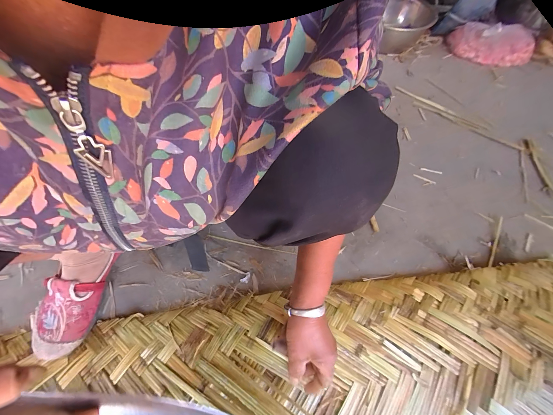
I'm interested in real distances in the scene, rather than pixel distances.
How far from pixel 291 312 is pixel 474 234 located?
520 millimetres

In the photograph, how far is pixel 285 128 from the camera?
0.133 meters

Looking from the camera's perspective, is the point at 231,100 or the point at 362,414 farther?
the point at 362,414

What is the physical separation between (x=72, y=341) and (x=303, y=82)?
488 mm

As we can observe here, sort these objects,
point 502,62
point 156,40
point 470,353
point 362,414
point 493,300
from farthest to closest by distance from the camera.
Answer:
point 502,62, point 493,300, point 470,353, point 362,414, point 156,40

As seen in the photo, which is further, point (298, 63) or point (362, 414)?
point (362, 414)

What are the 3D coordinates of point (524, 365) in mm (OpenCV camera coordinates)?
(405, 257, 379)

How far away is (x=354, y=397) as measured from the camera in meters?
0.355

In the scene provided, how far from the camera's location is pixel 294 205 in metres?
0.150

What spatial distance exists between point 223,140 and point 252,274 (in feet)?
1.125

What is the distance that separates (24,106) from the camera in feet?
0.336

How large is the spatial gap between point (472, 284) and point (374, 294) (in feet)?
0.631

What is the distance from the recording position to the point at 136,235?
0.175m

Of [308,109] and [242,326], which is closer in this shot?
[308,109]

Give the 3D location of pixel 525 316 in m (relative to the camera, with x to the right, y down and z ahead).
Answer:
(0.440, 0.193, 0.410)

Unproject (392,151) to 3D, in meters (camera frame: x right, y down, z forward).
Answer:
(0.081, -0.039, 0.163)

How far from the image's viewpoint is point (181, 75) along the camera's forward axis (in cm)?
13.8

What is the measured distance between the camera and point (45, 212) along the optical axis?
158 mm

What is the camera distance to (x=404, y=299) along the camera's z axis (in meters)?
0.420

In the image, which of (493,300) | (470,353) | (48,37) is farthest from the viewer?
(493,300)

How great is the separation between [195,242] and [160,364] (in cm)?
18.7

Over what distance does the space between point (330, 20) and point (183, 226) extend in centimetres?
17.3

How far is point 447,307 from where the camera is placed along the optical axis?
418 mm
